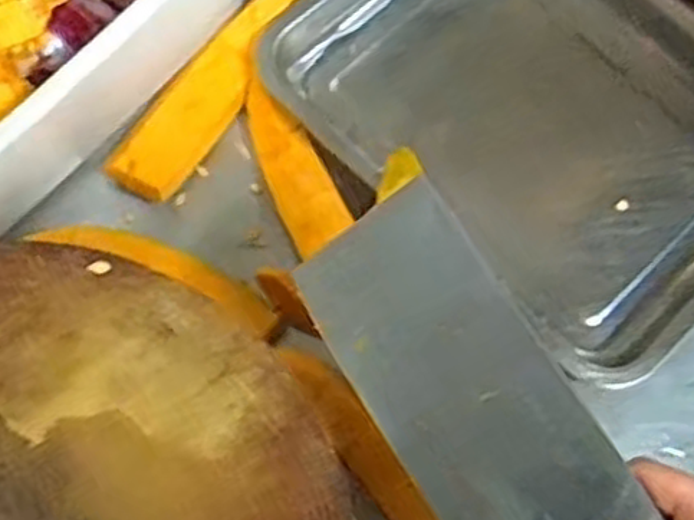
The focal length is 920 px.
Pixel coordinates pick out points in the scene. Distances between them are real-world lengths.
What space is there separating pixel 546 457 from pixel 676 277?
0.25 m

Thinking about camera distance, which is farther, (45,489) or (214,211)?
(214,211)

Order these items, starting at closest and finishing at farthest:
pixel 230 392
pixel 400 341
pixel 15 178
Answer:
pixel 400 341 → pixel 230 392 → pixel 15 178

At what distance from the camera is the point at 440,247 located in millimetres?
457

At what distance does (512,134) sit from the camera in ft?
2.33

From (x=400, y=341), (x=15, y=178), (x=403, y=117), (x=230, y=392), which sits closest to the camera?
(x=400, y=341)

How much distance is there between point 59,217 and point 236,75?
0.17 metres

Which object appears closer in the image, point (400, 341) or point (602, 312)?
point (400, 341)

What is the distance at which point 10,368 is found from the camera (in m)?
0.51

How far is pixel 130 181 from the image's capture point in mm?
631

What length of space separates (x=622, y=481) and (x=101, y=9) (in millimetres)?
466

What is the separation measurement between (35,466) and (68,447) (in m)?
0.02

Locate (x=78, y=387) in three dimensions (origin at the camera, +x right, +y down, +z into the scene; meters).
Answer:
(-0.149, 0.071, 0.508)

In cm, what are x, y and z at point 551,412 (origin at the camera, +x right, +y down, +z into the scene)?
(9.8, 7.4, 43.7)

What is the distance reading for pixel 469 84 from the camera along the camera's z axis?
71.4cm

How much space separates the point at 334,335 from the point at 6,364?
19.1cm

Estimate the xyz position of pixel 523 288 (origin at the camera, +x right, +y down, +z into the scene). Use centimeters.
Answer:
(12.6, 2.0, 65.2)

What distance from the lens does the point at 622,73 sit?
0.71 metres

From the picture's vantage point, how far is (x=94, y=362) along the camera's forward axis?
514 mm

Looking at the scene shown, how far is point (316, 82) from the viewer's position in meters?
0.68

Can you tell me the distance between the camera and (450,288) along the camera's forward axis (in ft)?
1.49

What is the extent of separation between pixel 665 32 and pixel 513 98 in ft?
0.40
